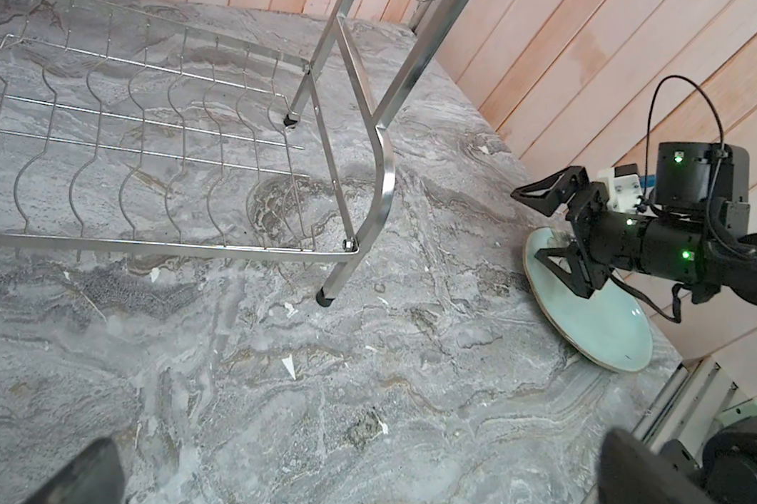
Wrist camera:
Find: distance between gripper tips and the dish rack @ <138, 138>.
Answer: About 44.9 centimeters.
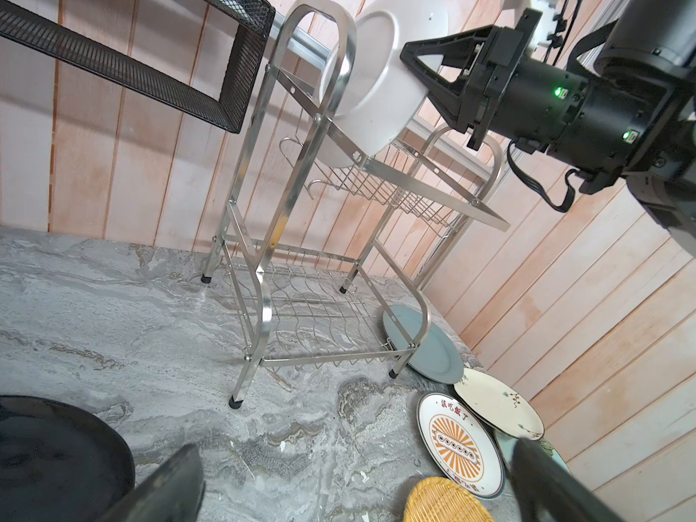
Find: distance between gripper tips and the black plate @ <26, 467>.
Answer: About 34.1 centimeters.
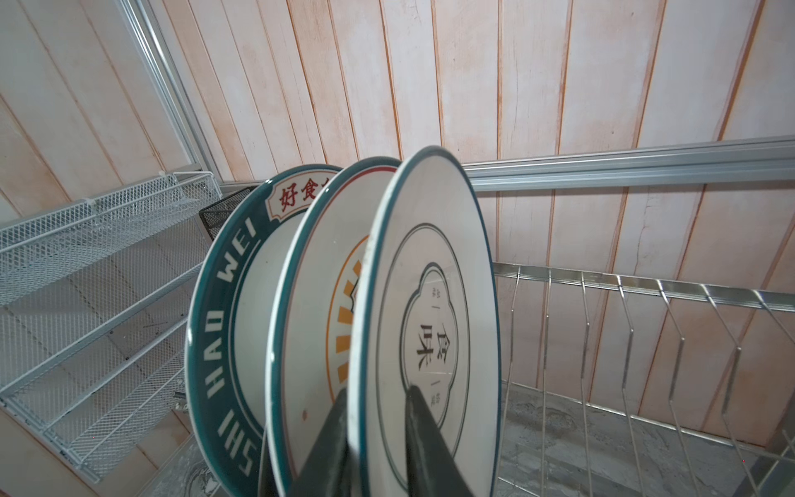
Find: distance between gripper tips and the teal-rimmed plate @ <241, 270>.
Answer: About 9.2 centimeters.
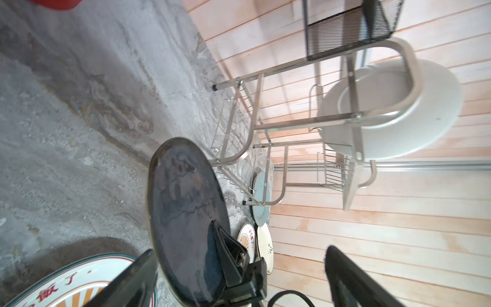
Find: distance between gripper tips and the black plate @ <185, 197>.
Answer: About 11.9 centimeters.
